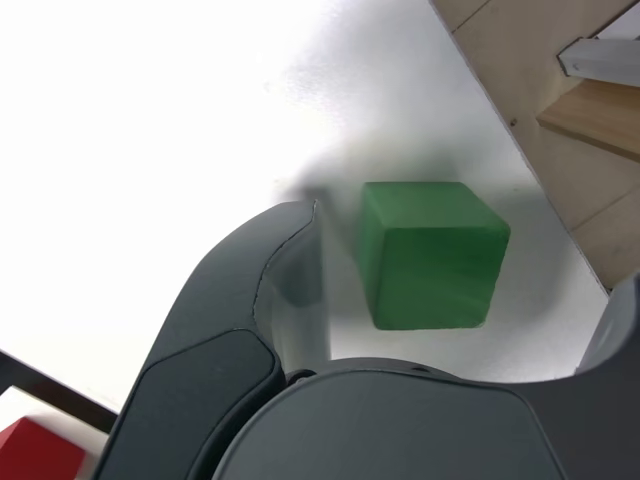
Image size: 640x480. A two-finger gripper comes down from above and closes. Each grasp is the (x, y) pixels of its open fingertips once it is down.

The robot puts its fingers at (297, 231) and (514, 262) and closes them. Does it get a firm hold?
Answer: Yes

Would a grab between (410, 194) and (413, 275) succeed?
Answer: No

